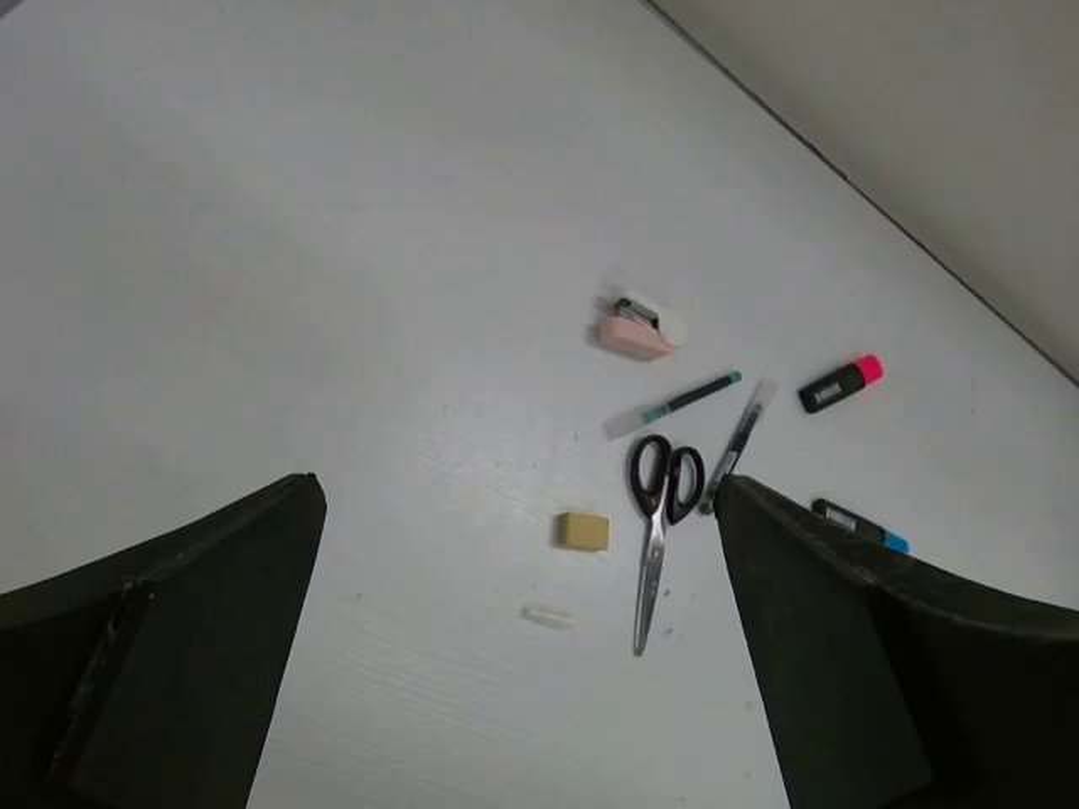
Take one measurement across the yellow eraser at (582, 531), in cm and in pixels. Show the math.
Physical size ≈ 3.4 cm
Endpoints: (558, 531), (607, 531)
Size in the image = 607 - 558 = 49 px
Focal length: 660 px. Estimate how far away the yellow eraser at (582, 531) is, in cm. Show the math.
Distance = focal length · physical size / size in the image = 660 · 3.4 / 49 = 45.8 cm
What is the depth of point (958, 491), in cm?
65.5
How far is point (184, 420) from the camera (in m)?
0.358
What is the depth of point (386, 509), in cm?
39.7
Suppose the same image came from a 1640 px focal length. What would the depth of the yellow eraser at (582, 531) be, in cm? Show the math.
Distance = focal length · physical size / size in the image = 1640 · 3.4 / 49 = 113.8 cm
